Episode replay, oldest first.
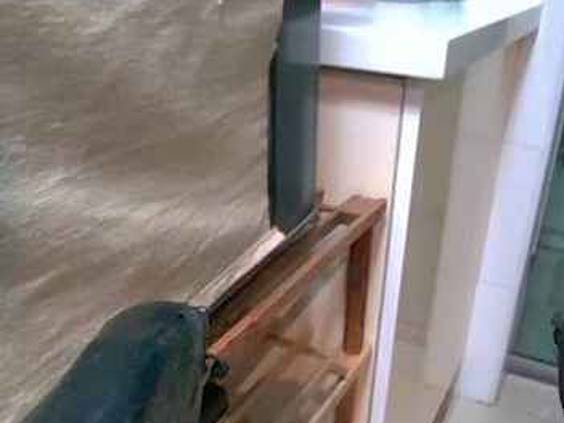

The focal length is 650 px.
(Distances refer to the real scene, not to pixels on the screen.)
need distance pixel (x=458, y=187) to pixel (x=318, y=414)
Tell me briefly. Estimated: 35.9 cm.
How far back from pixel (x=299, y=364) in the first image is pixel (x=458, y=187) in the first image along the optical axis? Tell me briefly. My estimate is 12.1 cm.
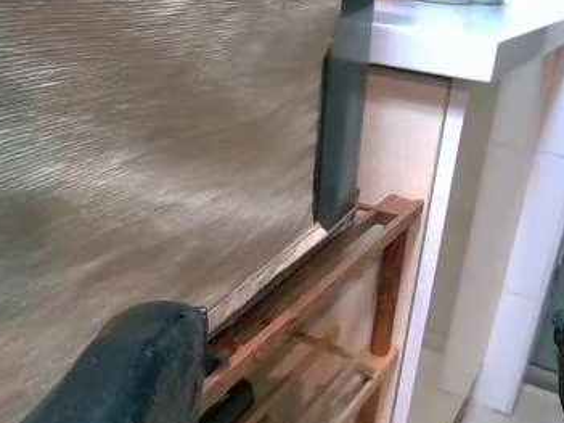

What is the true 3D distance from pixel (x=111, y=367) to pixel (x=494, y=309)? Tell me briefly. I'd say 108.8 cm.
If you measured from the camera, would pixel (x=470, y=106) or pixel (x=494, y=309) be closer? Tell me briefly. Pixel (x=470, y=106) is nearer the lens.
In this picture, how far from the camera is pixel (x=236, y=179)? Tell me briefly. Depth: 36.3 cm.
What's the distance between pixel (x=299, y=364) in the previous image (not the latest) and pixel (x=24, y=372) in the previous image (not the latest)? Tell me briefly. Straight line: 46.4 cm.
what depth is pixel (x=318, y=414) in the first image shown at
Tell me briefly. About 64.1 cm.
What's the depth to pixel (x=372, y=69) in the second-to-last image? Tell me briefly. It's 60.7 cm away.
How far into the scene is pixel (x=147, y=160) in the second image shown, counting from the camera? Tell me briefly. Maybe 29.0 cm.
